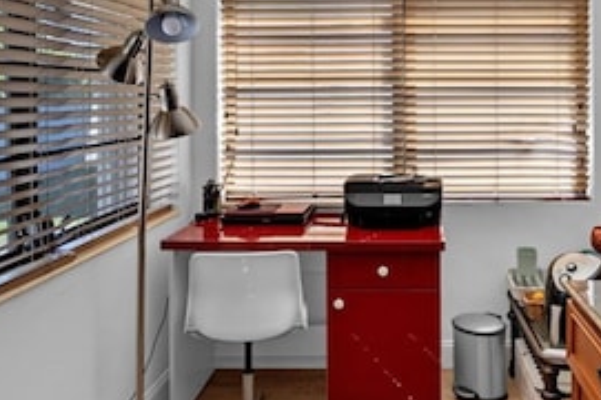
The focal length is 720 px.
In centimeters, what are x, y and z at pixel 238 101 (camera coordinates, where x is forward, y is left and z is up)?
(371, 30, 51)

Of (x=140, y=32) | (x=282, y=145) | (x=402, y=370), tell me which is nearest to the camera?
(x=140, y=32)

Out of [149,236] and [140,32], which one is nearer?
[140,32]

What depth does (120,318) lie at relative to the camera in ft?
9.60

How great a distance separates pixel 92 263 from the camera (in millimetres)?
2665

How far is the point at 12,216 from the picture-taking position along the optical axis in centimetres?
217

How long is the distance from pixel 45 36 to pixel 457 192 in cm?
211

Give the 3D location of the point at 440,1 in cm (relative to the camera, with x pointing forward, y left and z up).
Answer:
(347, -70, 99)

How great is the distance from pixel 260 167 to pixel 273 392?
1064 mm

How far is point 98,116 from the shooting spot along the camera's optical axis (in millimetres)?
2712

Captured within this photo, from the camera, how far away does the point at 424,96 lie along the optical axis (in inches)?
141

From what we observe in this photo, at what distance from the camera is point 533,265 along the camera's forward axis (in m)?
3.50

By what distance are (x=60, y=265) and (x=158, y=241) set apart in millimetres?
938

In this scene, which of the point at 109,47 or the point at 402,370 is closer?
the point at 109,47

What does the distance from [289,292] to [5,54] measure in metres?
1.34

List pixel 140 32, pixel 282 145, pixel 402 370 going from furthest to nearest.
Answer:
1. pixel 282 145
2. pixel 402 370
3. pixel 140 32

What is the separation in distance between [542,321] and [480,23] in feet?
4.75

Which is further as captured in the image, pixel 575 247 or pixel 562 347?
pixel 575 247

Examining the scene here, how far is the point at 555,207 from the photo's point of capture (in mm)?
3568

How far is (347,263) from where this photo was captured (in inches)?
120

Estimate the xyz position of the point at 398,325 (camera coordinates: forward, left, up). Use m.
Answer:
(3.04, -0.41, -0.50)

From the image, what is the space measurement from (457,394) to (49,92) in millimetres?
2154

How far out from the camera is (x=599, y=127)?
348 cm
